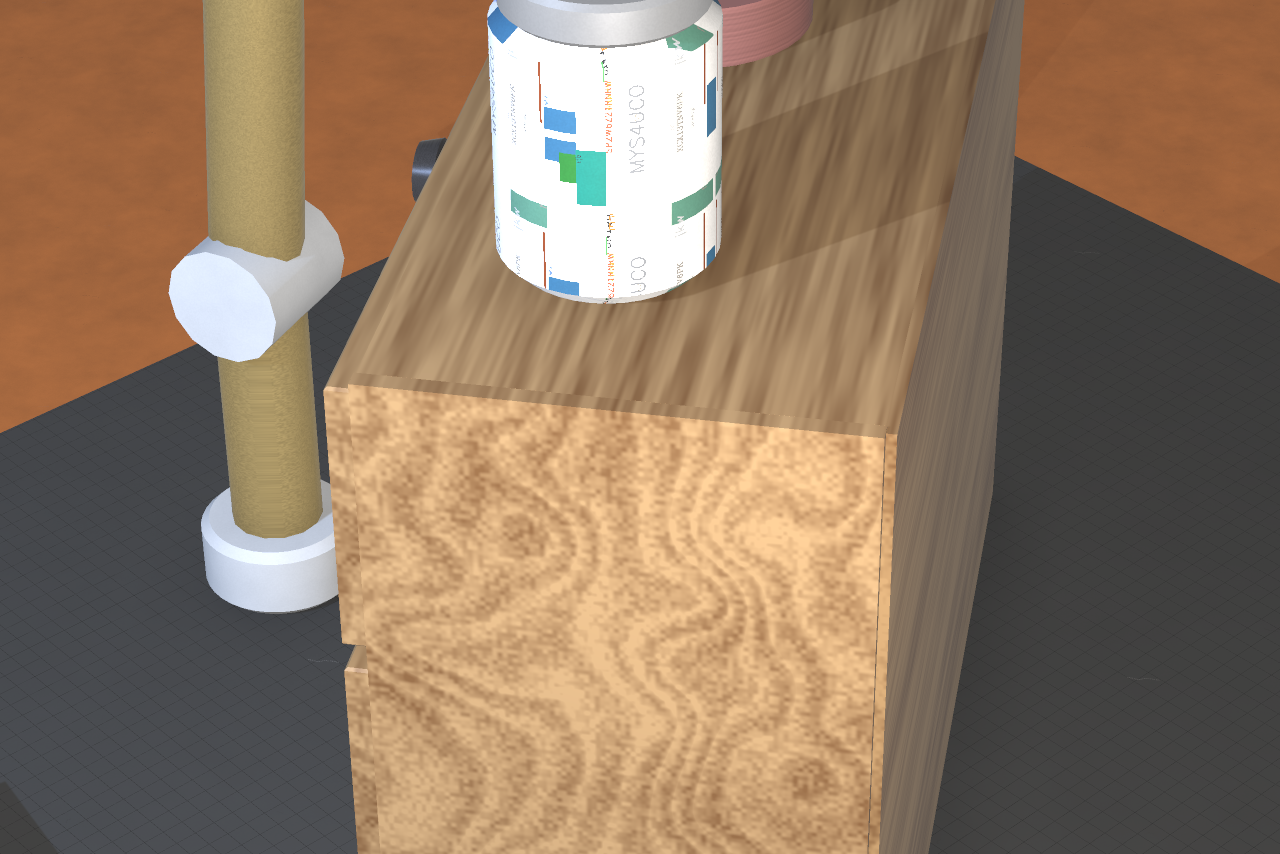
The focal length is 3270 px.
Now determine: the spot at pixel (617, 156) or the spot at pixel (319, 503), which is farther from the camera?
The spot at pixel (319, 503).
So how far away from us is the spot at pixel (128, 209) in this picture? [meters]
Approx. 3.09 m.
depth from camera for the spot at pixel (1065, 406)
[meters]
Approx. 1.64 m.
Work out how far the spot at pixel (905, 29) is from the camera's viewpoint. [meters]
Approx. 1.23 m.
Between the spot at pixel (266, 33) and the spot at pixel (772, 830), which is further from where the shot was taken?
The spot at pixel (266, 33).
